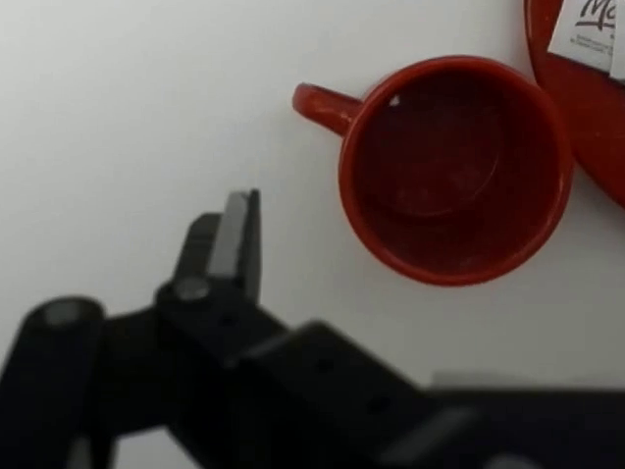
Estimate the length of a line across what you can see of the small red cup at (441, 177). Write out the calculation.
True span ~ 9.1 cm
Opposite edges: (419, 62), (462, 285)
Span in pixels = sqrt((462 - 419)**2 + (285 - 62)**2) = 227 px
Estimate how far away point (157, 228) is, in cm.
37.2
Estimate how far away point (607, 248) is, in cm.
36.6
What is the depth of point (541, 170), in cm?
29.7
